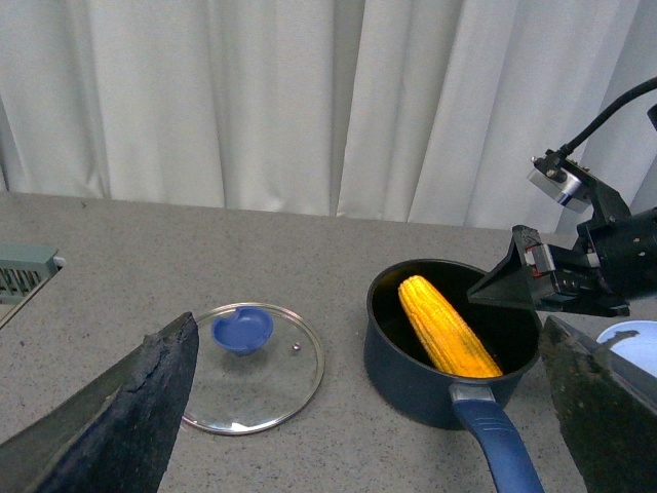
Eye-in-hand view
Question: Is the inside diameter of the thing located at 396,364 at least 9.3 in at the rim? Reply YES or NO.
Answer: NO

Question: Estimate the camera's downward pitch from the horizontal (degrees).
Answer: 33

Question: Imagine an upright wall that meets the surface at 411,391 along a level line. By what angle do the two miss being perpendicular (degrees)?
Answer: 84

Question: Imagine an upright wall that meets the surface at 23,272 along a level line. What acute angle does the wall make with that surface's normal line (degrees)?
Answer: 87

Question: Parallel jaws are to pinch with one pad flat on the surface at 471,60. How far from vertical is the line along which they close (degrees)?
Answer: 87

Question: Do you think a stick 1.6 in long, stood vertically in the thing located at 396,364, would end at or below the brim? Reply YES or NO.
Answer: YES

